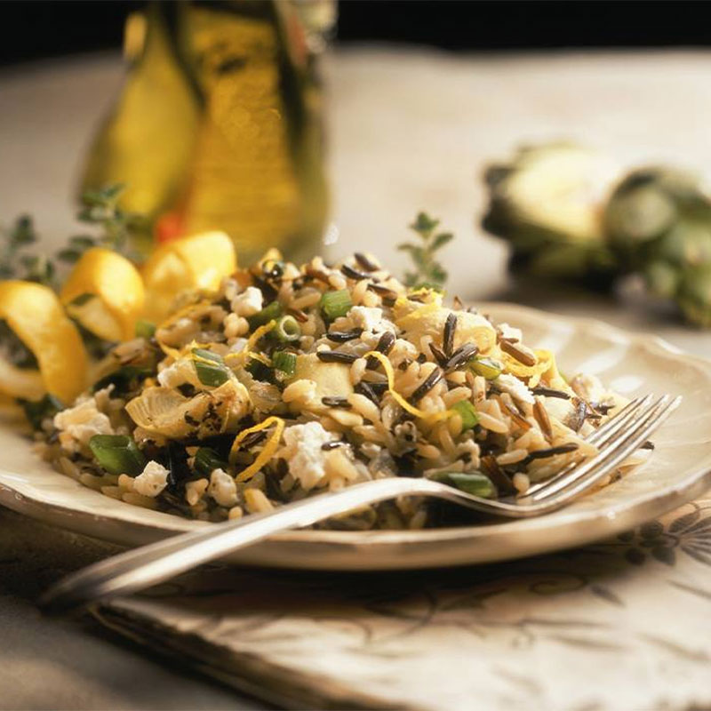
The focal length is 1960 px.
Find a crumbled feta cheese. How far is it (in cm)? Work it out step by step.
Pixel: (306, 452)
Opposite edges: (305, 424), (307, 489)
Size in the image = √((307 - 305)² + (489 - 424)²) = 65 px
Real size ≈ 1.7 cm
Distance from the camera = focal length × real size / size in the image = 1960 × 1.7 / 65 = 51.3 cm
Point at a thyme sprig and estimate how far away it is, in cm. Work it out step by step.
Pixel: (426, 253)
Opposite edges: (425, 285), (427, 214)
Size in the image = √((427 - 425)² + (285 - 214)²) = 71 px
Real size ≈ 2.4 cm
Distance from the camera = focal length × real size / size in the image = 1960 × 2.4 / 71 = 66.3 cm
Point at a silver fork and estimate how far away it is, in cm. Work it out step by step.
Pixel: (355, 497)
Opposite edges: (43, 595), (675, 408)
Size in the image = √((675 - 43)² + (595 - 408)²) = 659 px
Real size ≈ 16.6 cm
Distance from the camera = focal length × real size / size in the image = 1960 × 16.6 / 659 = 49.4 cm
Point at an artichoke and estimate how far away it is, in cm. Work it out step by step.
Pixel: (554, 211)
Opposite edges: (522, 148), (595, 283)
Size in the image = √((595 - 522)² + (283 - 148)²) = 153 px
Real size ≈ 6.8 cm
Distance from the camera = focal length × real size / size in the image = 1960 × 6.8 / 153 = 87.1 cm
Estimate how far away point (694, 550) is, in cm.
54.6
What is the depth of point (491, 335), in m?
0.564
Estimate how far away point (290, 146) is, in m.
0.865
